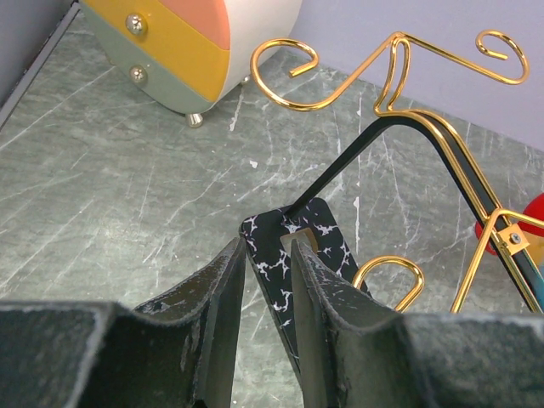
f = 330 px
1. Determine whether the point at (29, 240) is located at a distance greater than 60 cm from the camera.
no
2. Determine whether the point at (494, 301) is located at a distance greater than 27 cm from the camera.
yes
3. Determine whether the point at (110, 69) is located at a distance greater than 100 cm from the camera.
no
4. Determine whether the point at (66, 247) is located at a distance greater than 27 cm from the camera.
yes
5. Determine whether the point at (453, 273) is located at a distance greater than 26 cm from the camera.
yes
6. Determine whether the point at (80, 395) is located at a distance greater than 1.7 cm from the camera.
yes
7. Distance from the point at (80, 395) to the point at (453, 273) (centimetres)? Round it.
61
